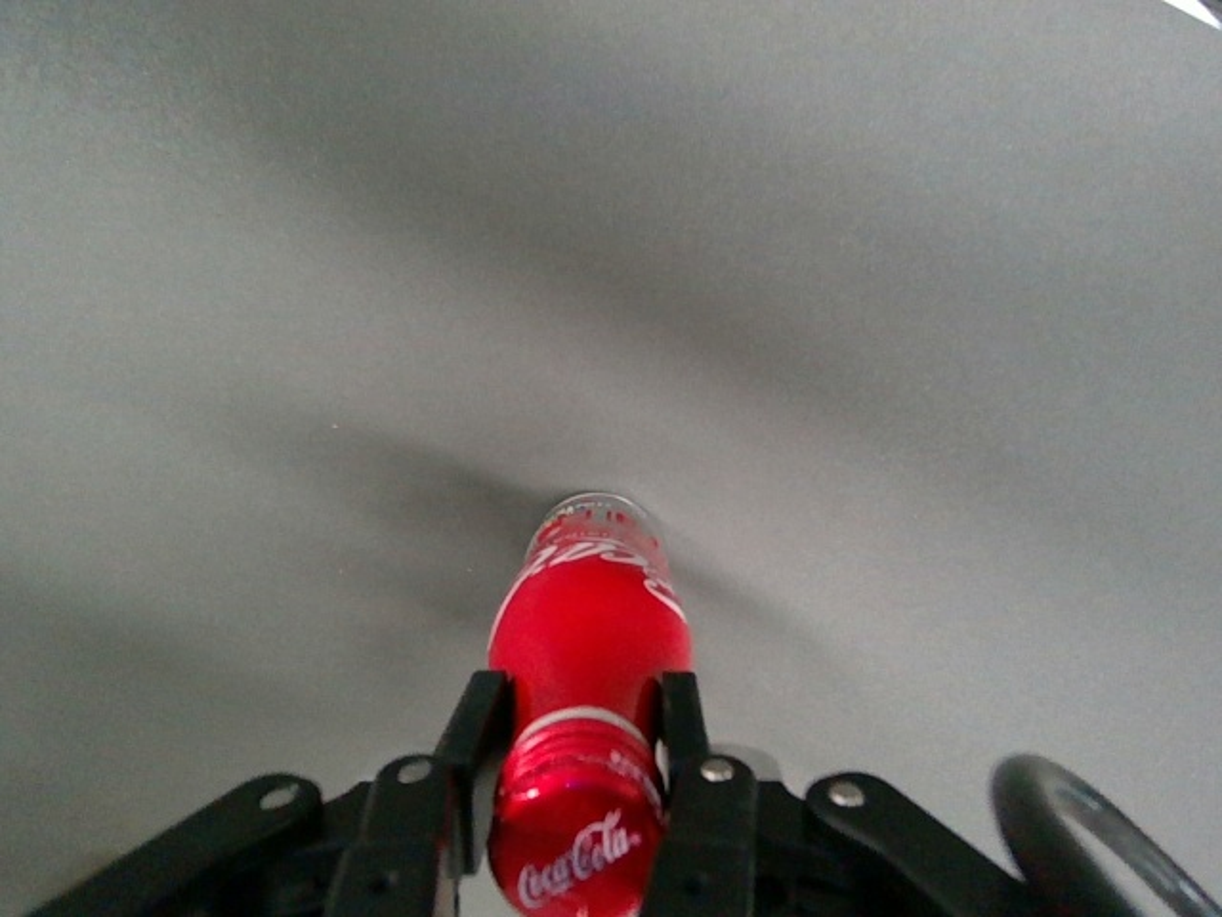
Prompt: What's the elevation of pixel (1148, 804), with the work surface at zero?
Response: Approx. 0.0 cm

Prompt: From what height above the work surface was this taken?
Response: Approx. 28.4 cm

